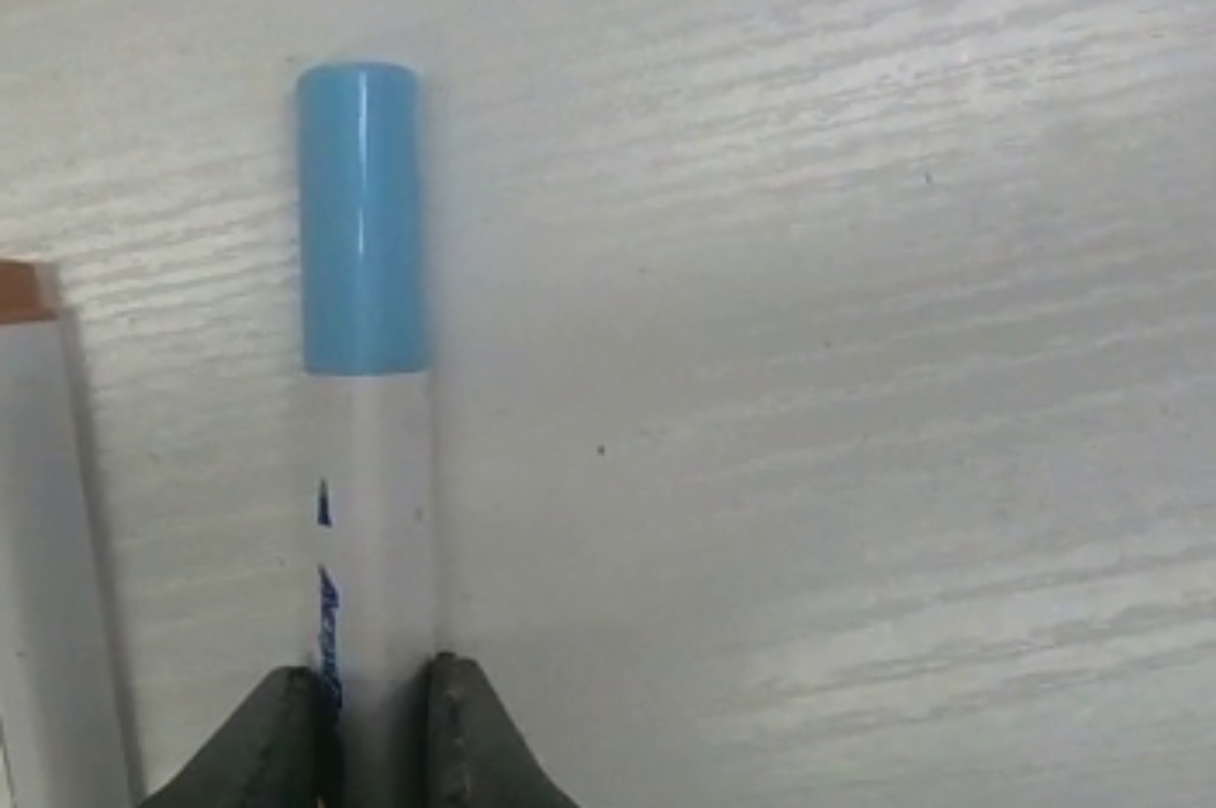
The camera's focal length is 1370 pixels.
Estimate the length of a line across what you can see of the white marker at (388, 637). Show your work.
Physical size ~ 1.3 cm
Edge pixels: (315, 640), (436, 636)
Apparent size = sqrt((436 - 315)**2 + (640 - 636)**2) = 121 px
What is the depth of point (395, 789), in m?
0.145
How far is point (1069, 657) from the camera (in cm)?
14.0
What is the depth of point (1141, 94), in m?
0.129
